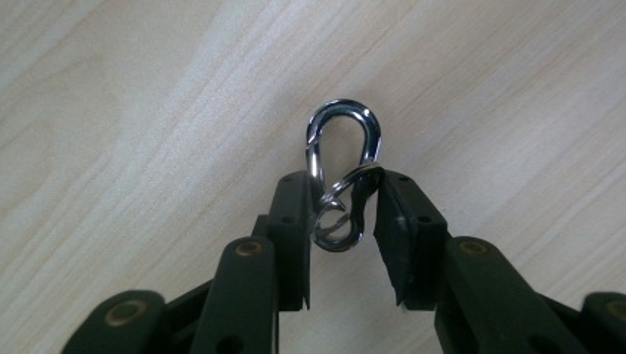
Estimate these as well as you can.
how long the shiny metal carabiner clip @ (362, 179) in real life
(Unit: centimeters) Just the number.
5
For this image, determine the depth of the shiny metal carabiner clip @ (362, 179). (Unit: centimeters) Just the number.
10
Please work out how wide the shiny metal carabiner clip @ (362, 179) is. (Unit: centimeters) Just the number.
2
